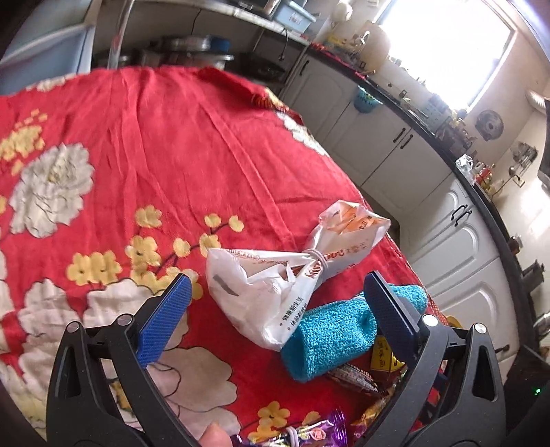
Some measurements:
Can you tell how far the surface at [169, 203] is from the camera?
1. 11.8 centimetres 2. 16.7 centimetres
2

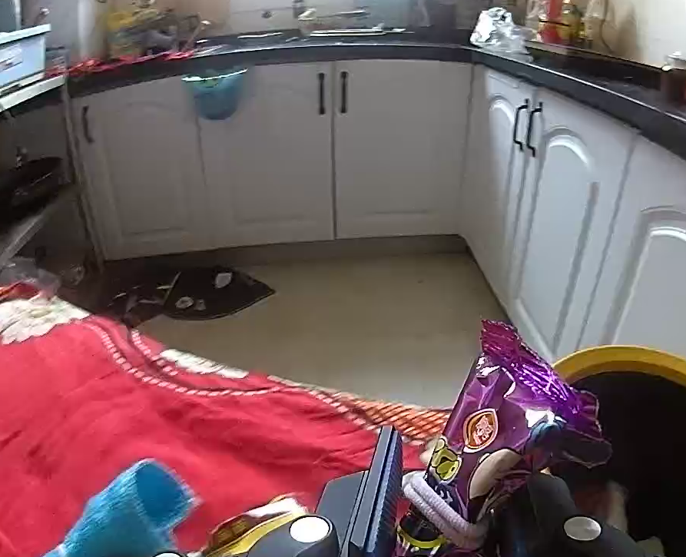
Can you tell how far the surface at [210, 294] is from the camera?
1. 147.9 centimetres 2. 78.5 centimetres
1

